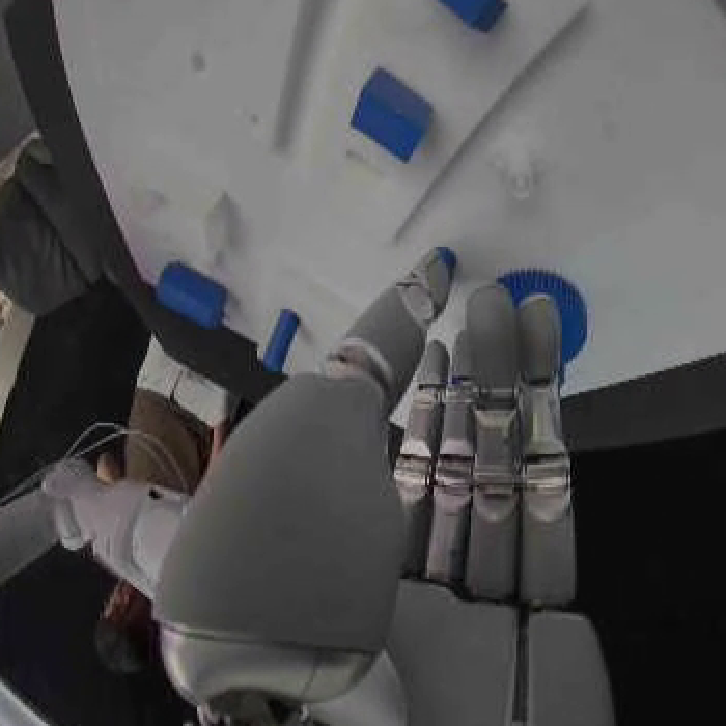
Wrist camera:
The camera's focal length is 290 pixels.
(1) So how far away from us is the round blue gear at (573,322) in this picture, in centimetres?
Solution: The camera is 11.6 centimetres from the round blue gear at (573,322).
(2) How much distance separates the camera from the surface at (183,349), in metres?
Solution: It's roughly 0.512 metres from the lens.
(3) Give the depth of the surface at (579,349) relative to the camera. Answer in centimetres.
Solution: 12.5 centimetres from the camera.
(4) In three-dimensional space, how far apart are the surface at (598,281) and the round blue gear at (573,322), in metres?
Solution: I'd say 0.021 metres.
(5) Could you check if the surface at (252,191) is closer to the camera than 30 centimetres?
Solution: yes
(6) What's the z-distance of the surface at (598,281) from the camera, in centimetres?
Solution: I'd say 10.4 centimetres.
